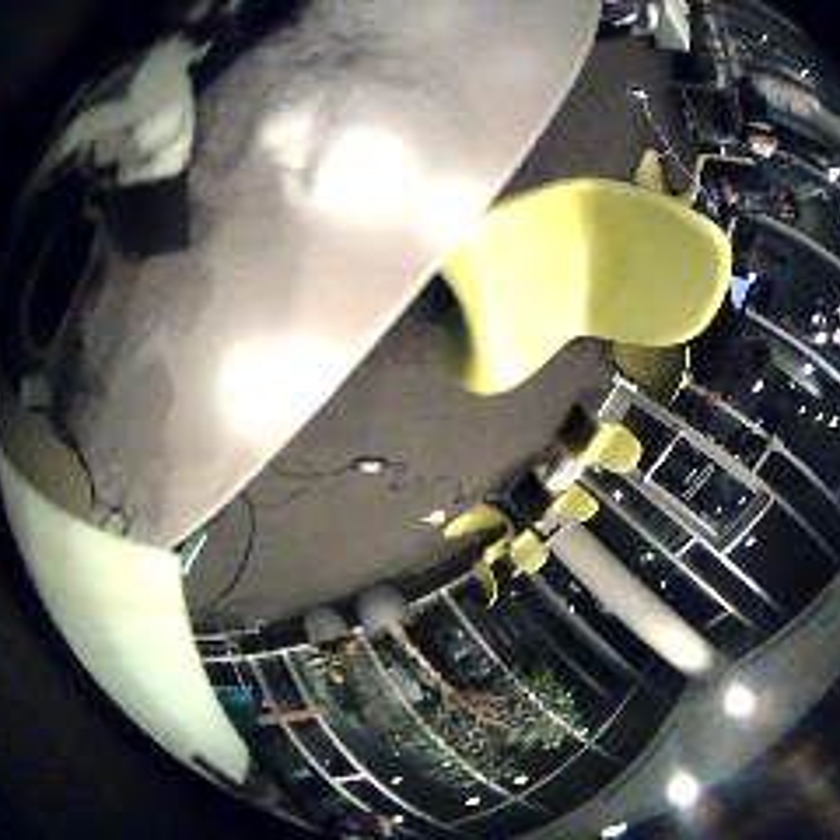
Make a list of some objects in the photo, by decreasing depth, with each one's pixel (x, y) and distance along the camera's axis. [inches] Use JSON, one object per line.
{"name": "yellow chair", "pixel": [575, 505], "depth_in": 102.3}
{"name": "yellow chair", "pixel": [617, 449], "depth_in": 92.7}
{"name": "yellow chair", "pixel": [481, 516], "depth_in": 90.0}
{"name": "yellow chair", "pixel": [551, 267], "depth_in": 24.6}

